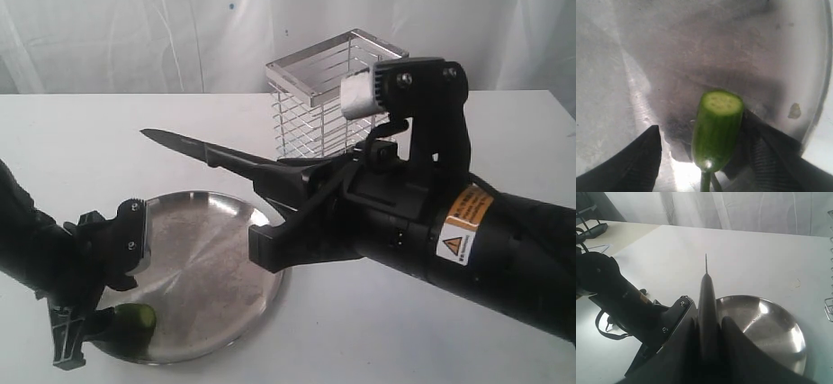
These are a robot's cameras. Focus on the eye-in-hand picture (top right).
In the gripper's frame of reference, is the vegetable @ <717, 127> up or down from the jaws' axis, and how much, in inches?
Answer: up: 0.7 in
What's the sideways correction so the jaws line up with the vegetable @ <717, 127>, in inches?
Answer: right: 0.2 in
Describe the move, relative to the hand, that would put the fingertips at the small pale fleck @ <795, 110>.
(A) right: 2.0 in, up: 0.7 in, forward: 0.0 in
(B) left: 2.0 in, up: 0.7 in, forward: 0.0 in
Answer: A
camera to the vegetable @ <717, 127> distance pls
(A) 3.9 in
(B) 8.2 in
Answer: A
